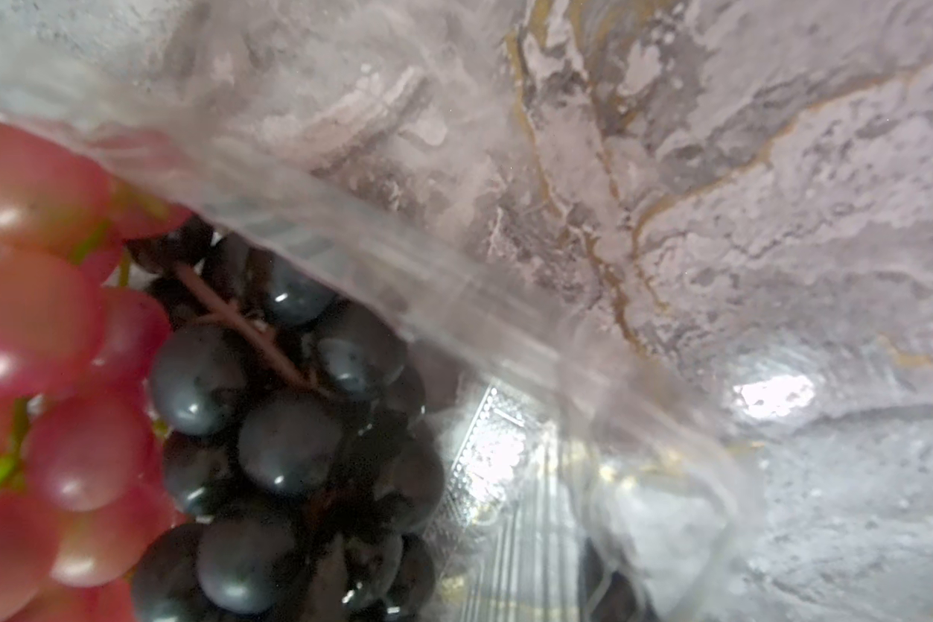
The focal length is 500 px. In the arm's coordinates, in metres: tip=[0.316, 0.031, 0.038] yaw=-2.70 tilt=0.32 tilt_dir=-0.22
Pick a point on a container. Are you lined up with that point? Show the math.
Container: pixel (551, 510)
Going straight down, the gripper lands at: (487, 476)
Offset right in the image ~ 0.015 m
Offset up in the image ~ -0.007 m
Image right, in the arm's axes = (cos(yaw), sin(yaw)) = (cos(-2.70), sin(-2.70)) = (-0.904, -0.427)
Image up, in the arm's axes = (-sin(yaw), cos(yaw)) = (0.427, -0.904)
Move = offset right * image right + offset up * image up = 0.015 * (-0.904, -0.427) + (-0.007) * (0.427, -0.904) = (-0.017, 0.000) m
Target = tip + move = (0.316, 0.031) + (-0.017, 0.000) = (0.299, 0.031) m
Distance to move = sqrt((-0.017)**2 + 0.000**2) = 0.017 m
Lined up (within 0.02 m)? 0.017 < 0.02, so yes
